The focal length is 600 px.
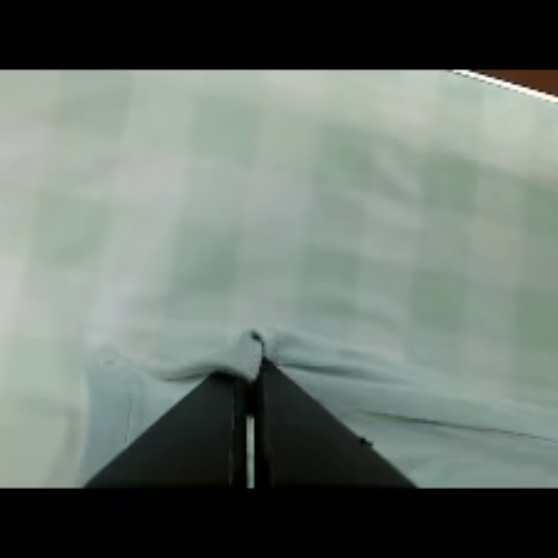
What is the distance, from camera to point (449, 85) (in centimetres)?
40.2

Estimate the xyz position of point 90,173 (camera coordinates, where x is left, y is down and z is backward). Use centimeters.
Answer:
(9.6, -6.6, -34.1)

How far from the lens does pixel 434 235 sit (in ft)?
1.28

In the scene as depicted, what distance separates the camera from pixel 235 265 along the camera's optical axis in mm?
358

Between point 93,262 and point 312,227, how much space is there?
13.3 cm

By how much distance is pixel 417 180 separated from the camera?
0.40 meters

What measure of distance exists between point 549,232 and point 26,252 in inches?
13.28

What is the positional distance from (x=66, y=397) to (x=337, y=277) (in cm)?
17.4

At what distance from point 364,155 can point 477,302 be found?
12.1 cm

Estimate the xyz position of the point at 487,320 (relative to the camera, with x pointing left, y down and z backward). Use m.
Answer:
(-0.149, 0.021, -0.393)

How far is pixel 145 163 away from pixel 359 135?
0.14 metres

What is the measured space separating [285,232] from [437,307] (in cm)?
11.1

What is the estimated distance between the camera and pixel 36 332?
32.6 cm

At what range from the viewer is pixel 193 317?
34.8 cm

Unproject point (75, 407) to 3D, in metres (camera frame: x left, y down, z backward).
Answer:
(0.101, 0.065, -0.328)

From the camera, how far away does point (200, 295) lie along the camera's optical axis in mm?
352

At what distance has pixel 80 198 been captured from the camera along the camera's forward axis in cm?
33.8

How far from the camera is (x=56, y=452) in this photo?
32.4cm
